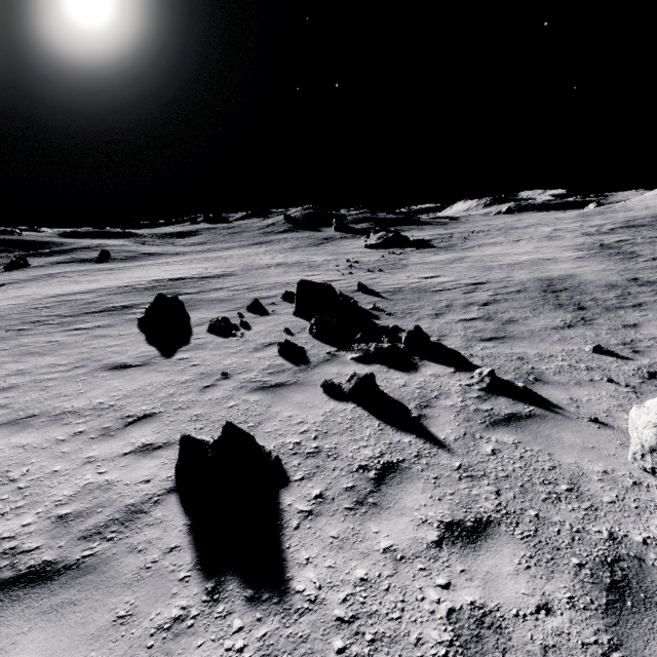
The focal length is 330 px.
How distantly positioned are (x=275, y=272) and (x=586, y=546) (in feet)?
77.9

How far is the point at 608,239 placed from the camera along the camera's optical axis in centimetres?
2778

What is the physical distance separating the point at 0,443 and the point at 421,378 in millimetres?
6967

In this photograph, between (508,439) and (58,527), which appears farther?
(508,439)

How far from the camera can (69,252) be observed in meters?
55.5

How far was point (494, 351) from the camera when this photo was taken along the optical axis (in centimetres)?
770

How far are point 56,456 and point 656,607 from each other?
6.56 metres

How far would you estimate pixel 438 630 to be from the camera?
232 centimetres

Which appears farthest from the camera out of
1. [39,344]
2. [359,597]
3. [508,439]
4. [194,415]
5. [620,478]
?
[39,344]

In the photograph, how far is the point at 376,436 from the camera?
15.3 feet

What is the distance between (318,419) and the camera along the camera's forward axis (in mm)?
5195

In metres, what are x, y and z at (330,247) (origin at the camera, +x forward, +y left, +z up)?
(48.16, -0.23, 11.81)

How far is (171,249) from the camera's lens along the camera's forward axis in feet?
204

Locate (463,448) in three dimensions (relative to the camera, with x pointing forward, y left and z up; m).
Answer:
(4.34, -1.78, -1.58)

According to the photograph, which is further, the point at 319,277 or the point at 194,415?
the point at 319,277

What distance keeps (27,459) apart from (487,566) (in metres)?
5.75

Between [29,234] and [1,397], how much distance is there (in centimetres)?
9336

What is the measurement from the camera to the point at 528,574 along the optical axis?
2.71 m

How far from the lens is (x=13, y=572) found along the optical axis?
2863mm

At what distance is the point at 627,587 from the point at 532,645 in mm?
1039

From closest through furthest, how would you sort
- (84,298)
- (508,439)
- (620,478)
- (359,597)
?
(359,597), (620,478), (508,439), (84,298)

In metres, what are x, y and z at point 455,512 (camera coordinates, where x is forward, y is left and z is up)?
(3.35, -1.29, -1.88)

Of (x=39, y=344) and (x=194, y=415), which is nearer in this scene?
(x=194, y=415)
